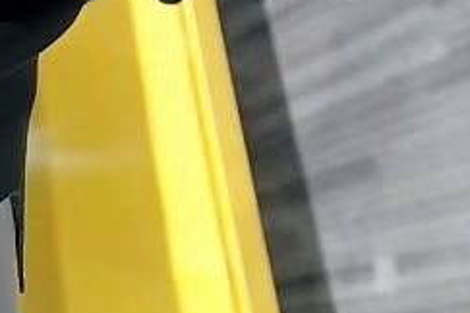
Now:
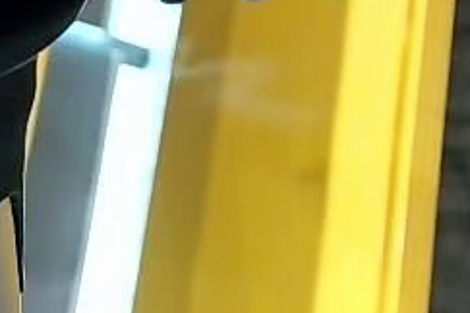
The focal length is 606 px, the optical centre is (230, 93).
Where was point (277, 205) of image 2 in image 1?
[121, 229]
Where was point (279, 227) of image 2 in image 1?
[128, 247]
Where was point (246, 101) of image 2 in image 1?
[69, 149]
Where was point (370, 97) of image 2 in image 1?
[171, 105]
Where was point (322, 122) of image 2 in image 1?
[138, 141]
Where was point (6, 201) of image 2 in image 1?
on the gripper
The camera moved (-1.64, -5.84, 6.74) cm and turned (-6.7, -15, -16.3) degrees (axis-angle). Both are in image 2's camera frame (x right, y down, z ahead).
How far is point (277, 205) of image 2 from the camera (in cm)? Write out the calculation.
In image 1: (121, 229)
Lens distortion: small
With the camera's turn undone = (121, 229) rotated by (6.7, 15, 16.3) degrees = (257, 142)
Disparity in y = 142 - 205 = -63 px
Pixels from centre = 142 - 93 = 49 px
Depth = (focal length × move down - pixels from centre × move ahead) / disparity = (606 × (-5.84) - 49 × 6.74) / (-63) = (-3539.04 - 330.26) / (-63) = -3869.3 / (-63) = 61.4 cm
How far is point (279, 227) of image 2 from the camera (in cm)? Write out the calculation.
In image 1: (128, 247)
Lens distortion: small
With the camera's turn undone = (128, 247) rotated by (6.7, 15, 16.3) degrees = (258, 161)
Disparity in y = 161 - 227 = -66 px
Pixels from centre = 161 - 93 = 68 px
Depth = (focal length × move down - pixels from centre × move ahead) / disparity = (606 × (-5.84) - 68 × 6.74) / (-66) = (-3539.04 - 458.32) / (-66) = -3997.36 / (-66) = 60.6 cm
